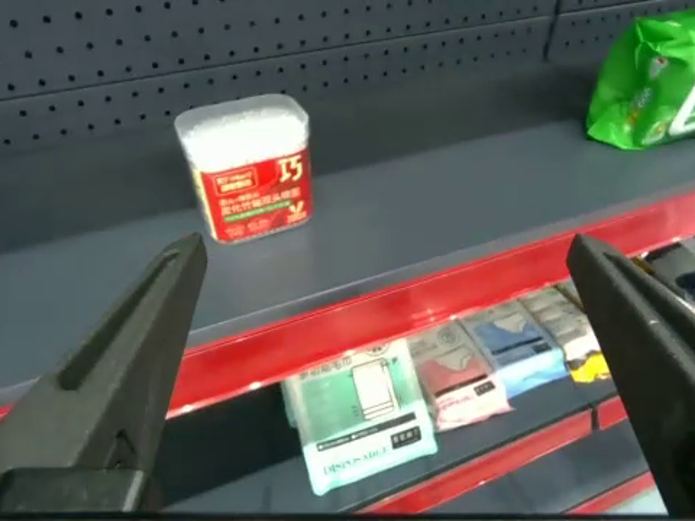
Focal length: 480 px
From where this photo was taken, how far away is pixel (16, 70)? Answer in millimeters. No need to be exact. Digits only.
444
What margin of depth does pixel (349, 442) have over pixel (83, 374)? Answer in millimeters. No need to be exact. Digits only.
526
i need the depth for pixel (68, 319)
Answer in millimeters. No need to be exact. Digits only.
312
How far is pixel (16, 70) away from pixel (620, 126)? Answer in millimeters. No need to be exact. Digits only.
562
